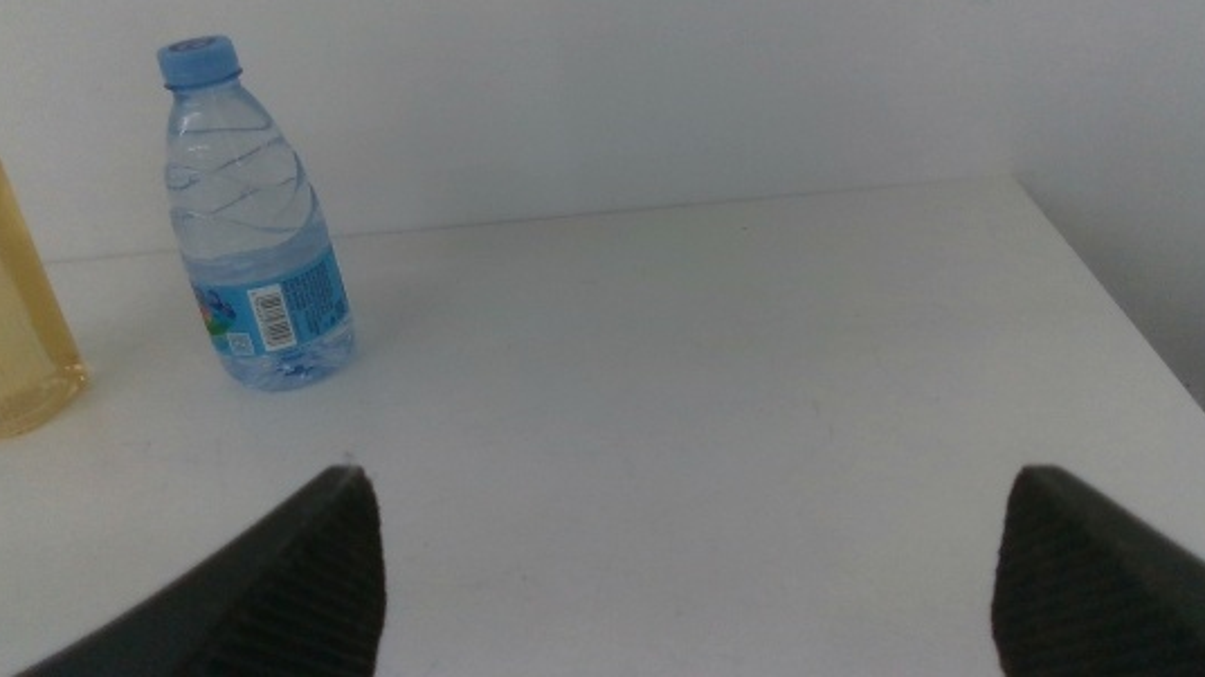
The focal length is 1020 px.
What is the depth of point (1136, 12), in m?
0.593
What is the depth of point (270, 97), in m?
0.628
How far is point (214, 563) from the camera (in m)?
0.092
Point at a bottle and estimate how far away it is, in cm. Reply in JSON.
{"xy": [248, 223], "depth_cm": 46.0}
